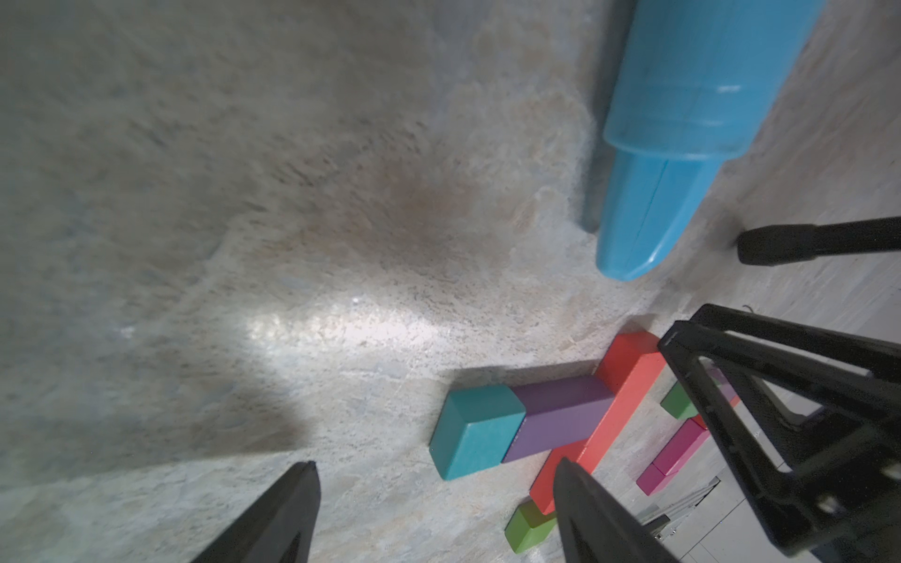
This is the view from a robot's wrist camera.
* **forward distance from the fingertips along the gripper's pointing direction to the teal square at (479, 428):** 1.7cm
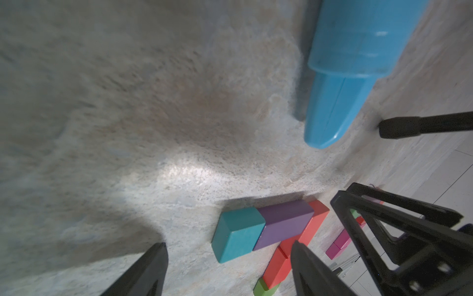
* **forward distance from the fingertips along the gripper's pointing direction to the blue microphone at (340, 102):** 1.1cm
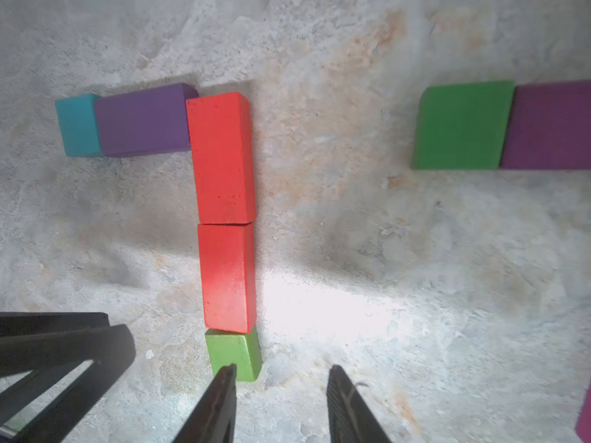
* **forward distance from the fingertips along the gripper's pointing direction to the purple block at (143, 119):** 8.4cm
